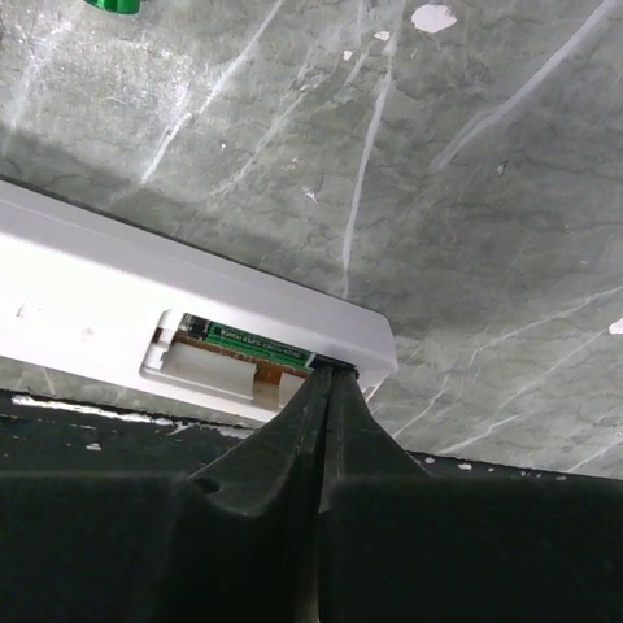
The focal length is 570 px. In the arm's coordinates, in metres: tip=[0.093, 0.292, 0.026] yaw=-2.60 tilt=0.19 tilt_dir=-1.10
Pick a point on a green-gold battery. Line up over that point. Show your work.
Green-gold battery: pixel (247, 345)
Spot straight below the gripper: (332, 333)
Gap right in the picture ≈ -0.021 m
Gap up in the picture ≈ 0.012 m (measured parallel to the ground, though from here the point appears below the landing spot)
Picture right, in the arm's axes = (cos(yaw), sin(yaw)) = (cos(-2.60), sin(-2.60)) = (-0.857, -0.516)
Picture up, in the arm's axes = (-sin(yaw), cos(yaw)) = (0.516, -0.857)
Move = gap right * picture right + gap up * picture up = -0.021 * (-0.857, -0.516) + 0.012 * (0.516, -0.857) = (0.024, 0.001) m
Goal = tip + move = (0.093, 0.292) + (0.024, 0.001) = (0.117, 0.293) m
Length of the move = sqrt(0.024^2 + 0.001^2) = 0.024 m
Lined up before the move (within 0.02 m)? 0.024 >= 0.02, so no
